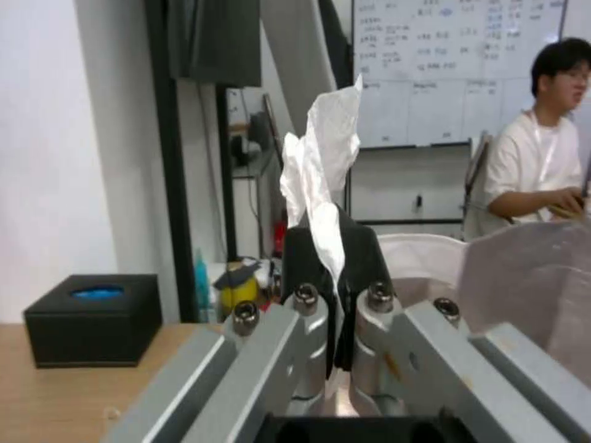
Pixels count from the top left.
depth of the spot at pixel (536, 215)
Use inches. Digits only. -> 55.6
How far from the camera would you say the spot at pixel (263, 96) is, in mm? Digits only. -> 2675
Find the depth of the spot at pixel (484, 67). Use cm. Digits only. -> 240.3
